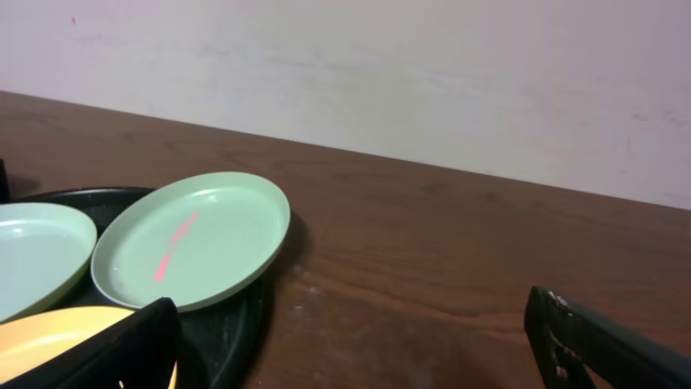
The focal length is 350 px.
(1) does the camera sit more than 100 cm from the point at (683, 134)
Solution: no
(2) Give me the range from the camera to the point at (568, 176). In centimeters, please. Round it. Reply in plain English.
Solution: The range from the camera to the point at (568, 176) is 57 cm.
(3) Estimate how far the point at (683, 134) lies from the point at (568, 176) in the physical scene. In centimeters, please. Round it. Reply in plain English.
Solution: The 3D distance between the point at (568, 176) and the point at (683, 134) comes to 15 cm.
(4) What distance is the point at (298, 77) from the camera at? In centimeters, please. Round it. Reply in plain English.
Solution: The camera is separated from the point at (298, 77) by 60 cm.
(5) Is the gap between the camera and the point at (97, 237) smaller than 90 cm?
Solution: yes
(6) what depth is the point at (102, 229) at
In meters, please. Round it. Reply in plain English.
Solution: The point at (102, 229) lies at roughly 0.38 m from the camera.
